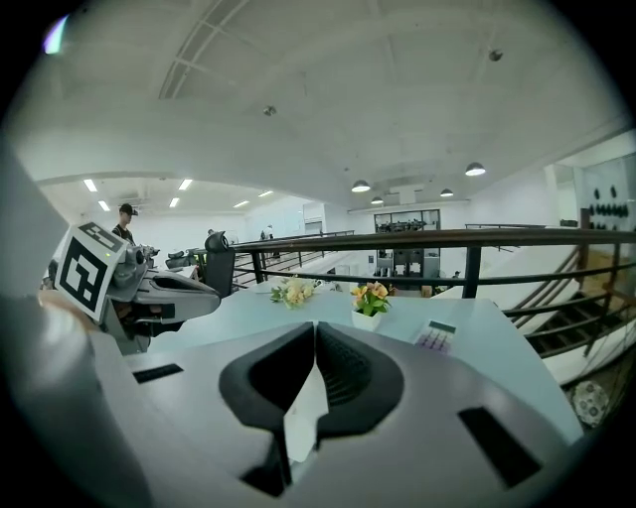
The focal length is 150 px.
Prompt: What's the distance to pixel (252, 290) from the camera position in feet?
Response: 2.6

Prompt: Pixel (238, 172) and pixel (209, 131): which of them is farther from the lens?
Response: pixel (238, 172)

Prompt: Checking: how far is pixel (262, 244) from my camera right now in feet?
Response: 3.5

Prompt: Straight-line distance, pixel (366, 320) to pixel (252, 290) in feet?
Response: 2.2

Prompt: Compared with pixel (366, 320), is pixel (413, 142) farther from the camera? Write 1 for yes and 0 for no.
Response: 1

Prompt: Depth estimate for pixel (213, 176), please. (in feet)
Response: 7.0

